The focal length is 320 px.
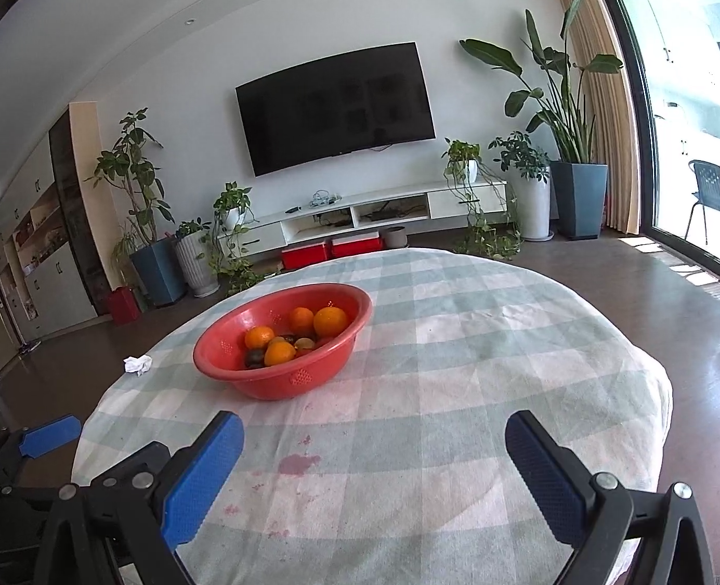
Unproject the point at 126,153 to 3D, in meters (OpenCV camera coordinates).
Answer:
(-2.103, -1.310, 2.109)

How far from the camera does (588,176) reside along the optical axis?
5.292 ft

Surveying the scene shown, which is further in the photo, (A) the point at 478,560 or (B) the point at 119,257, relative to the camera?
(B) the point at 119,257

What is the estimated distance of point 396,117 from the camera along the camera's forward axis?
6.563 ft

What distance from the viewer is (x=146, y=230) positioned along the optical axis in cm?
234.6

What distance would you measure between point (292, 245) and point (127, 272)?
175.9cm

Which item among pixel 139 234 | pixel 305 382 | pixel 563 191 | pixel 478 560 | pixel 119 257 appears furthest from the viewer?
pixel 119 257

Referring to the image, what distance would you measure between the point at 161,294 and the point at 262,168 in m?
1.333

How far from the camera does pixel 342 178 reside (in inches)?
89.93

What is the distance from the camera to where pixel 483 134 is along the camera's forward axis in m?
1.992

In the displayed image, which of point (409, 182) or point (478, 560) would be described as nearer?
point (478, 560)

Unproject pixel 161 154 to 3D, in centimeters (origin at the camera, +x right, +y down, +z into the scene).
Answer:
(-173.6, -124.9, 222.3)

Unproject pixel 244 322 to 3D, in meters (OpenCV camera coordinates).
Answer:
(-0.147, 0.036, 0.384)

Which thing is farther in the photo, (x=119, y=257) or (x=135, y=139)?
(x=119, y=257)

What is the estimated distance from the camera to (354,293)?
35.5 centimetres

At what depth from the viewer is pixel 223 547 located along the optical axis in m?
0.150

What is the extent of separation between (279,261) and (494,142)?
180.2 centimetres

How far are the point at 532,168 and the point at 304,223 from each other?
1672 mm

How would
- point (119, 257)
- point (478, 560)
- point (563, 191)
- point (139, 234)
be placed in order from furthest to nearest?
point (119, 257), point (139, 234), point (563, 191), point (478, 560)

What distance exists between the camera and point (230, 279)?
7.934ft

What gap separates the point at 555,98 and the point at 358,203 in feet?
5.410

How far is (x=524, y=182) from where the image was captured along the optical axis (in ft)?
5.847

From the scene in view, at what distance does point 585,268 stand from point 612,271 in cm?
17.8
